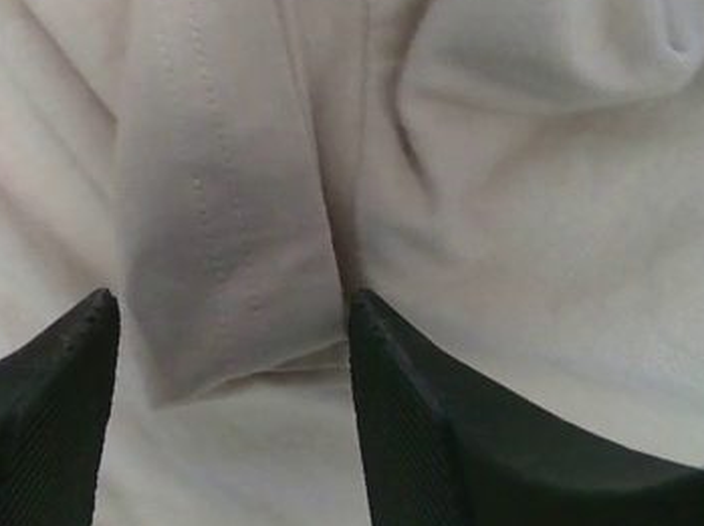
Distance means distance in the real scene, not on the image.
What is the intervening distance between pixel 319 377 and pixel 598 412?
0.189ft

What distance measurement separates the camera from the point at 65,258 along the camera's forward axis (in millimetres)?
185

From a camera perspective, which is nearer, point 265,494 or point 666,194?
point 666,194

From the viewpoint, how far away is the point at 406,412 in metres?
0.098

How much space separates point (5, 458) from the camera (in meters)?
0.075

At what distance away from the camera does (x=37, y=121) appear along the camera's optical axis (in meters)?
0.174

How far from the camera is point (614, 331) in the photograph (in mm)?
160

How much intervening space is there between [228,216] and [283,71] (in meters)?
0.029

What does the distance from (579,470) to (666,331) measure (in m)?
0.097

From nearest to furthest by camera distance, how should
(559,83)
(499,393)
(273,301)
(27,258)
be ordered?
(499,393) → (559,83) → (273,301) → (27,258)

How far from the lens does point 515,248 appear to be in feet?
0.519

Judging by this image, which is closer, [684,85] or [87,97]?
[684,85]

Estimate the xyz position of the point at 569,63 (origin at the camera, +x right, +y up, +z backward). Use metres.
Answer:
(0.035, 0.033, -0.133)

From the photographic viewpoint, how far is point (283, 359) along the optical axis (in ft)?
0.540

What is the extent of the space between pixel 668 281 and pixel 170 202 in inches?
3.75

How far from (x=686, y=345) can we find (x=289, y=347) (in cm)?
7.5

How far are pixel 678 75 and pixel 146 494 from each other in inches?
6.08

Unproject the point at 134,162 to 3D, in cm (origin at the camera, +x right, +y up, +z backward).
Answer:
(-4.2, 1.9, -14.7)

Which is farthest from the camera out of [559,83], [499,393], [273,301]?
[273,301]

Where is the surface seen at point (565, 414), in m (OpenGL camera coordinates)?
(0.040, -0.029, -0.162)

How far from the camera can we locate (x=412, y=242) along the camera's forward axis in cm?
15.6

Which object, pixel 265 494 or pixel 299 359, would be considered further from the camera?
pixel 265 494

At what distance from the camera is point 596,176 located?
0.154 meters
